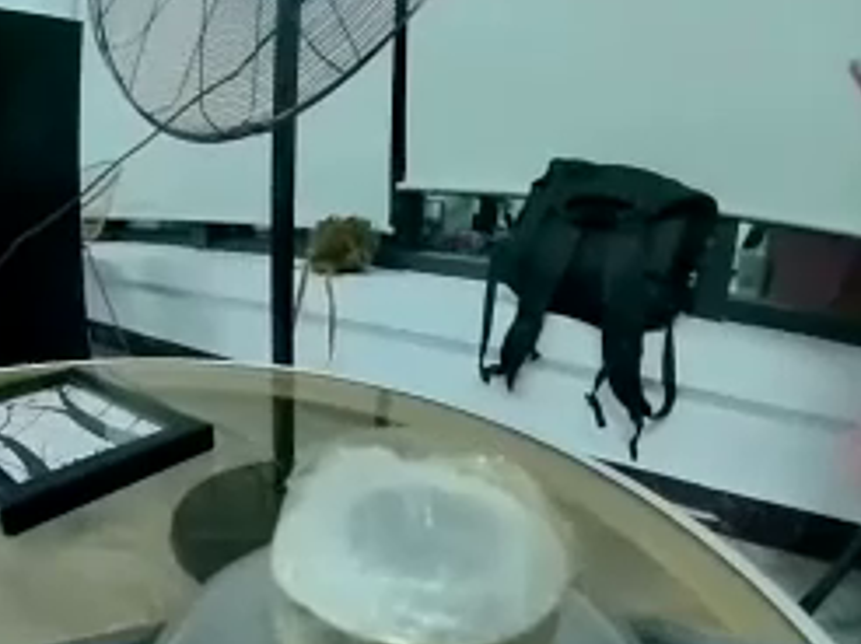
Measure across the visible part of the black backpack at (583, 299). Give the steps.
True size ≈ 39.6 cm
Edges: (488, 277), (672, 321)
Apparent size = √((672 − 488)² + (321 − 277)²) = 189 px
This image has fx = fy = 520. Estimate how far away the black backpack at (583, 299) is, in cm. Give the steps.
Distance from the camera = focal length × true size ÷ apparent size = 520 × 39.6 ÷ 189 = 109.0 cm
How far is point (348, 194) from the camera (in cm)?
157.3
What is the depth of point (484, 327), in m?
1.17
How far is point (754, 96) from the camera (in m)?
0.94
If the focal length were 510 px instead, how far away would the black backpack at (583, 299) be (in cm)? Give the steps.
Distance from the camera = focal length × true size ÷ apparent size = 510 × 39.6 ÷ 189 = 106.9 cm
